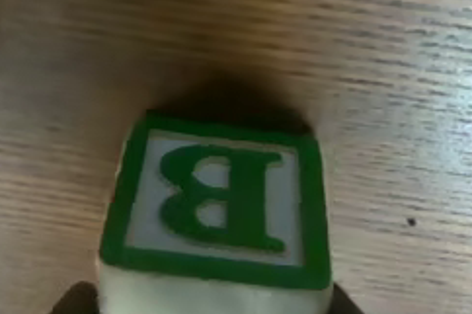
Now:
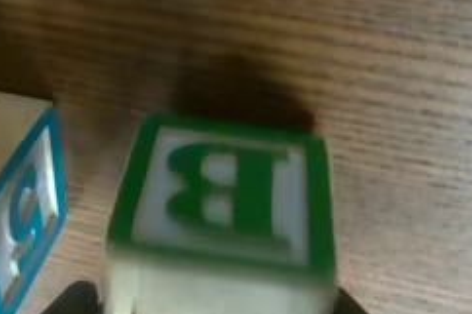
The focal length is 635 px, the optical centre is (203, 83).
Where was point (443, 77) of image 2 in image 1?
out of view
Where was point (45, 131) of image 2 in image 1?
out of view
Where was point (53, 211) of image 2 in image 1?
out of view
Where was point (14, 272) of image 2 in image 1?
out of view
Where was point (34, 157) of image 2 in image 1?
out of view
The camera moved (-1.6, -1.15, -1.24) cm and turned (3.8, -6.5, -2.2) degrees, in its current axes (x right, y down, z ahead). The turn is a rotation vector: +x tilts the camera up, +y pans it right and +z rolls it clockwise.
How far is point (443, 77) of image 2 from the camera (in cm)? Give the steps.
In image 1: out of view, so can't triangulate
Depth ≈ 9.3 cm
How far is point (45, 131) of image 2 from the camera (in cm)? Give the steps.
In image 1: out of view, so can't triangulate
Depth ≈ 10.8 cm
